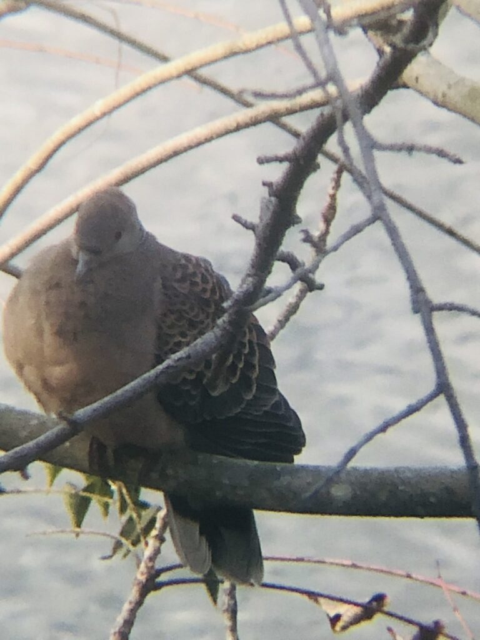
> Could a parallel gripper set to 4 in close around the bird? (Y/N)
N
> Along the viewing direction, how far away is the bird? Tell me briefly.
It's about 46.7 in away.
